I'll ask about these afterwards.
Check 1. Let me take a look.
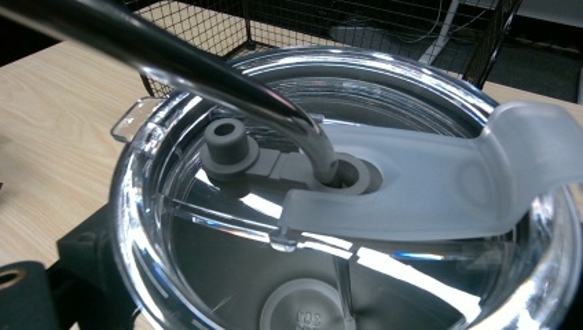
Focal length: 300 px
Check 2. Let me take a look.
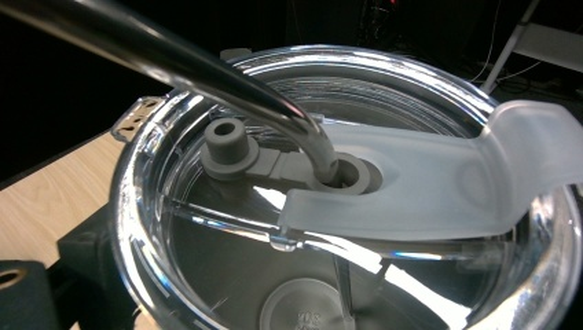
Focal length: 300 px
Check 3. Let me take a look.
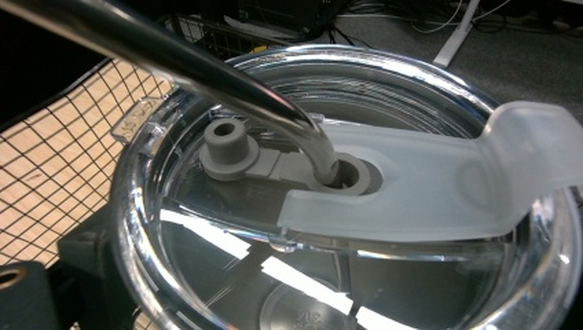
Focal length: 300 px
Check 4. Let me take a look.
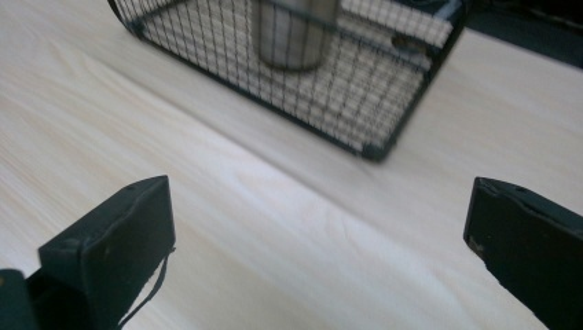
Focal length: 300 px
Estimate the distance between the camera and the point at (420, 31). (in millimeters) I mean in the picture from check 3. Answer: Roughly 1463 mm.
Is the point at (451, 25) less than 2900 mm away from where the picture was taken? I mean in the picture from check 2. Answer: Yes.
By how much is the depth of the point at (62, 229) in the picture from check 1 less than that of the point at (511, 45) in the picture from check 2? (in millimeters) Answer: 1130 mm.
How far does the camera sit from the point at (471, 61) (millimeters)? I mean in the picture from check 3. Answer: Roughly 1342 mm.
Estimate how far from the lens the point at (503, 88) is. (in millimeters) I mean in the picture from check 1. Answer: Roughly 404 mm.
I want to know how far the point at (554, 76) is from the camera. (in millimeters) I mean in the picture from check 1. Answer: Roughly 1466 mm.
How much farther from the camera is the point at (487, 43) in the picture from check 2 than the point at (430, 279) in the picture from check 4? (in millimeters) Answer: 1368 mm.
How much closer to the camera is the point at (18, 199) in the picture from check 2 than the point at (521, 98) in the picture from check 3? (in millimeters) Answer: 766 mm.
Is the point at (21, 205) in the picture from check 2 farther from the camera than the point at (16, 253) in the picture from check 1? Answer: Yes.
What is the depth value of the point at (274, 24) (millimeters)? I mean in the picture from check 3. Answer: Roughly 1470 mm.
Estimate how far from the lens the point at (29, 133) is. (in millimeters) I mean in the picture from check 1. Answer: Roughly 346 mm.
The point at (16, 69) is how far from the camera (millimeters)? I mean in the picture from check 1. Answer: Roughly 438 mm.
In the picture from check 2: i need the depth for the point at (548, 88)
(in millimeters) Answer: Roughly 1586 mm.
